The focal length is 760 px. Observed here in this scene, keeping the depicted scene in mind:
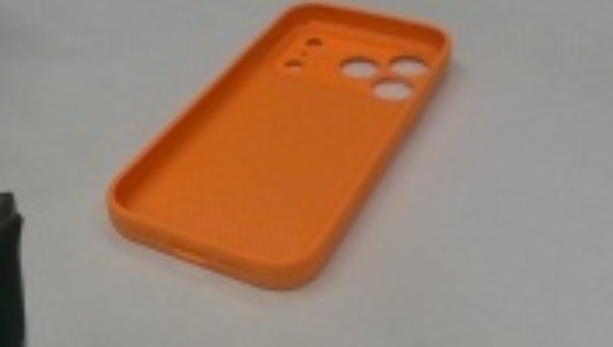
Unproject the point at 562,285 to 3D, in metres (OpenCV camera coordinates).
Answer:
(0.074, 0.033, 0.227)

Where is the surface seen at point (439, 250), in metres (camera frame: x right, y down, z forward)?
(0.041, 0.024, 0.238)

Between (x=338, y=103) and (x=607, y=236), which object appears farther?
(x=338, y=103)

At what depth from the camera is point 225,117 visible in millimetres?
292

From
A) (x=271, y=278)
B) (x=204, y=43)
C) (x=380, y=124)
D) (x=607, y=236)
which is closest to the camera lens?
(x=271, y=278)

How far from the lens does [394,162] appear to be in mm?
273

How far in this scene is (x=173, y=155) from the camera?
0.894ft

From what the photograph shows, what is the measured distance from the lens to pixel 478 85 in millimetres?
314

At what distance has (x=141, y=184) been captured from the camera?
0.258 meters

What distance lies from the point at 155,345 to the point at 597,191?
0.155m

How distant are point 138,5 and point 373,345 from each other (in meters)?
0.232

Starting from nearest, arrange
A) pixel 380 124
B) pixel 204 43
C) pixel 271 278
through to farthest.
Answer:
pixel 271 278, pixel 380 124, pixel 204 43

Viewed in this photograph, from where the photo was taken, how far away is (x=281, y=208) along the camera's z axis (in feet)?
0.825

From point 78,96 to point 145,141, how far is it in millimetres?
46

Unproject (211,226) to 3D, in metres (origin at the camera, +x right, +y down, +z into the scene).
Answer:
(-0.031, 0.017, 0.245)

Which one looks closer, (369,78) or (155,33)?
(369,78)

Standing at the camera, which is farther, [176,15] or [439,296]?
[176,15]

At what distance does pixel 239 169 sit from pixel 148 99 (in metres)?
0.063

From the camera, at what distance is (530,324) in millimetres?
216

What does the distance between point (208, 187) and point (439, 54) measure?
0.114 meters

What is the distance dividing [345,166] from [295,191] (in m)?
0.022

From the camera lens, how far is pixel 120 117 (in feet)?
0.970

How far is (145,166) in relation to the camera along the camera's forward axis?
261mm
